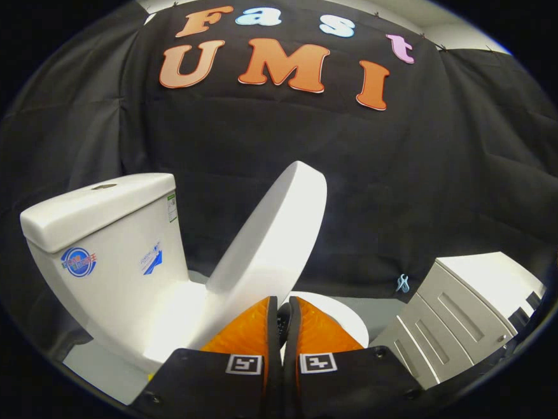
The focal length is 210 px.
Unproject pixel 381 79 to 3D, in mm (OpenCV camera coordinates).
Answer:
(537, -797, 798)

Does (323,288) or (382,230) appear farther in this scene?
(323,288)

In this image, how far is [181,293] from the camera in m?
0.481

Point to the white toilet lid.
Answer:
(276, 233)

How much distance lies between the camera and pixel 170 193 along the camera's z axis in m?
0.455

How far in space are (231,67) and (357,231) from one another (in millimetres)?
1180

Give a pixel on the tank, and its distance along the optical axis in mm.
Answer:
(111,233), 230 mm

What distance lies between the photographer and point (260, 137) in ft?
2.976

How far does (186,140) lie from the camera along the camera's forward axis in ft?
2.988

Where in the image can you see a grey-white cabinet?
(460, 310)

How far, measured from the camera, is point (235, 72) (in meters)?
0.786

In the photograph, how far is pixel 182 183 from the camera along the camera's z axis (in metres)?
0.992

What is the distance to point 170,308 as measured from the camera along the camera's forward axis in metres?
0.404

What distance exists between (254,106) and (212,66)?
36.8 centimetres

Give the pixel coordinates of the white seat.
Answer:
[347, 319]

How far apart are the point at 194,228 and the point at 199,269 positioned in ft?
1.038

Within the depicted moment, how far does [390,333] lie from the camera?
0.532m

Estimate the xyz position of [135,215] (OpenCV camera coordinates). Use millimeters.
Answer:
(-247, 10, 298)

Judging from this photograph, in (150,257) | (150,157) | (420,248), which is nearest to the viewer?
(150,257)

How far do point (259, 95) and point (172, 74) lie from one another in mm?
538

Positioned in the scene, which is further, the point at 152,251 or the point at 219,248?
the point at 219,248
